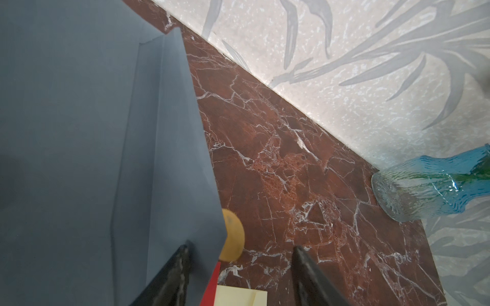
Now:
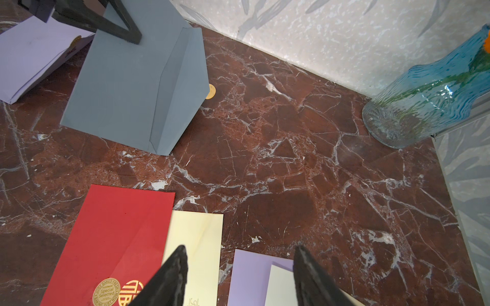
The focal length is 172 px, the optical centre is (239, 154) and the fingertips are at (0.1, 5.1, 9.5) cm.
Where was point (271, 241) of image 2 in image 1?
out of view
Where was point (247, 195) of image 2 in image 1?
[287, 266]
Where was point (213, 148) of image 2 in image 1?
[255, 206]
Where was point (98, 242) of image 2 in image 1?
out of view
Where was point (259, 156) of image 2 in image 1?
[295, 220]
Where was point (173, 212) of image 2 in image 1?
[216, 288]
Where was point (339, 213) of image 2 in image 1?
[364, 290]
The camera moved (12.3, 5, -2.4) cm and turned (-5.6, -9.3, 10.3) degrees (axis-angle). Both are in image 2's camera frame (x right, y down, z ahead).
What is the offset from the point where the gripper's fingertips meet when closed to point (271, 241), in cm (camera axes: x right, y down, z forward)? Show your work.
In image 1: out of view, so can't triangulate
Depth by eye ≈ 25.3 cm
Right of the camera ≈ 4.7 cm
Down from the camera ≈ 11.9 cm
From the fingertips = (right, down, depth) - fingertips = (4.7, 11.9, 25.3) - (0.1, 5.1, 9.5) = (4.6, 6.8, 15.8) cm
Between the fingers? no
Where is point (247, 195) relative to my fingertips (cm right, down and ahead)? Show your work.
In image 1: (287, 266)
Lens distortion: small
Without the rotation = (287, 266) rotated by (5.6, 9.3, -10.3) degrees = (334, 237)
Parallax in x = 334 - 247 = 87 px
Pixels from centre = 334 - 239 = 95 px
Depth = (focal length × move right - pixels from centre × move ahead) / parallax = (172 × 12.3 - 95 × (-2.4)) / 87 = (2115.6 - (-228)) / 87 = 2343.6 / 87 = 26.9 cm
Right of the camera ≈ 1.2 cm
Down from the camera ≈ 6.0 cm
From the fingertips = (right, down, depth) - fingertips = (1.2, 6.0, 26.9) - (0.1, 5.1, 9.5) = (1.1, 0.9, 17.4) cm
Between the fingers? no
